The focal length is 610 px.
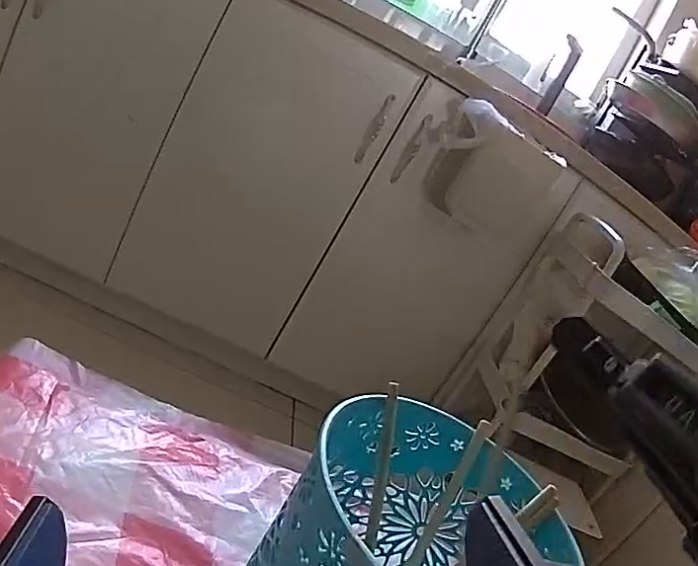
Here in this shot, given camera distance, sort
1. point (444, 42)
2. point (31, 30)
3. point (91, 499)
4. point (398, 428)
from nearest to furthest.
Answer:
point (398, 428) < point (91, 499) < point (31, 30) < point (444, 42)

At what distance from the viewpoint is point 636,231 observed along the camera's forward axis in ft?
3.901

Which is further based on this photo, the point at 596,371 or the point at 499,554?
the point at 596,371

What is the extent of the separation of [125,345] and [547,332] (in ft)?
2.733

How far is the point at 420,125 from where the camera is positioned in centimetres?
109.9

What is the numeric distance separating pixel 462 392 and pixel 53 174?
0.942 m

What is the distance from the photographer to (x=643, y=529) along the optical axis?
1.045 metres

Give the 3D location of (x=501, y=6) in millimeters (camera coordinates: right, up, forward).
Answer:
(452, 788, 1577)

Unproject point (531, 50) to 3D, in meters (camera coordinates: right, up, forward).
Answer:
(0.548, 0.684, 1.650)

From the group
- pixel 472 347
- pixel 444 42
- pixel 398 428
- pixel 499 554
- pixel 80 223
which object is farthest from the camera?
pixel 444 42

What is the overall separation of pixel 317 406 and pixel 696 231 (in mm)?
984

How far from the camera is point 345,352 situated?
50.13 inches

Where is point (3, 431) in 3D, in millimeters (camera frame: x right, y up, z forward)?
(-199, -84, 305)

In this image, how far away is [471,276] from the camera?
3.992 ft

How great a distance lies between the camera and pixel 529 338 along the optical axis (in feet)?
3.794

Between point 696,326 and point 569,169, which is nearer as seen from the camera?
point 696,326

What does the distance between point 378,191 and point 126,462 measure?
34.13 inches

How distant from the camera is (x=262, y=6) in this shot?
99.9 cm

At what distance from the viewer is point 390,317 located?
124.5 centimetres

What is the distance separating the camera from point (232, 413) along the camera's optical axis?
3.882ft

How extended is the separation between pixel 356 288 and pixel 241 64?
48.8 cm

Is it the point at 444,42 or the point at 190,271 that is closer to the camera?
the point at 190,271

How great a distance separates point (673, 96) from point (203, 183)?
1.146 metres
